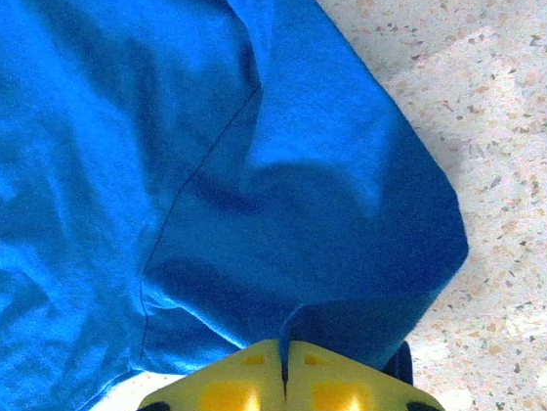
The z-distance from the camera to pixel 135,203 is 181 millimetres.
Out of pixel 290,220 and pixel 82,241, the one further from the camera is pixel 82,241.
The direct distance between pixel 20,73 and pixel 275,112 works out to 137 millimetres.
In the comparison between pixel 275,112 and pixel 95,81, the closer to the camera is pixel 275,112.
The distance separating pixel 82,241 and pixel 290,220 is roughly 111 millimetres.
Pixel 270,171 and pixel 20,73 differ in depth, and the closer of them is pixel 270,171.
